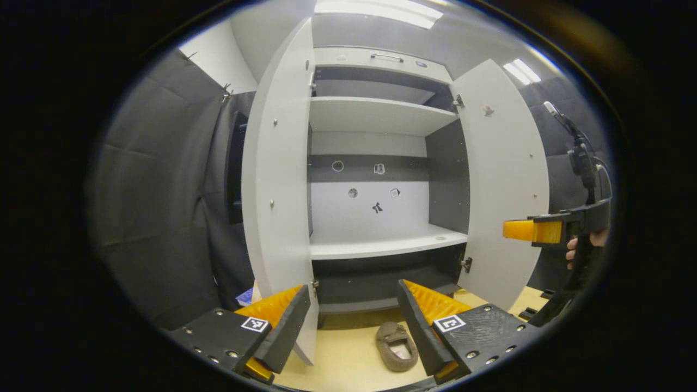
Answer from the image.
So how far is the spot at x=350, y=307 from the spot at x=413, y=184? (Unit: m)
0.601 meters
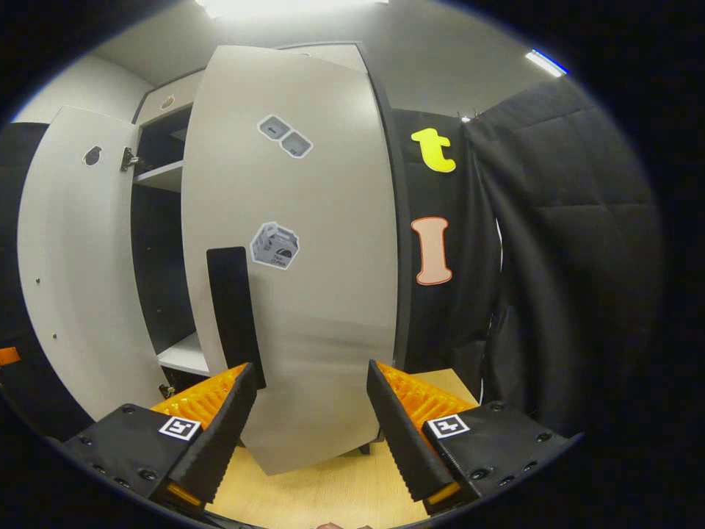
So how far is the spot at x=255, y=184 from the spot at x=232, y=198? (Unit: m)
0.034 meters
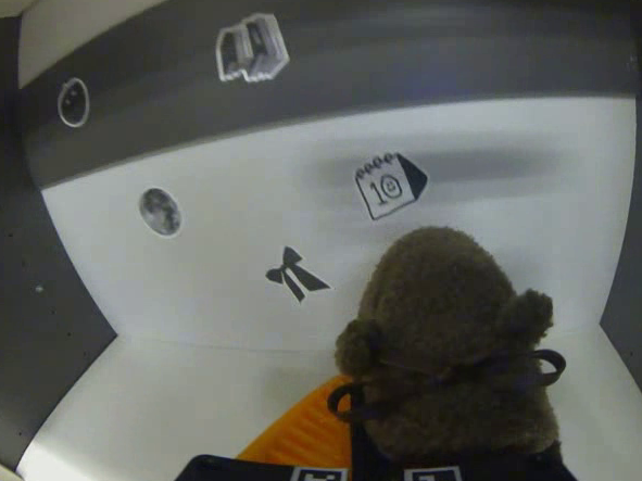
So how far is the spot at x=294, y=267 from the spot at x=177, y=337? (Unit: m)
0.170 meters
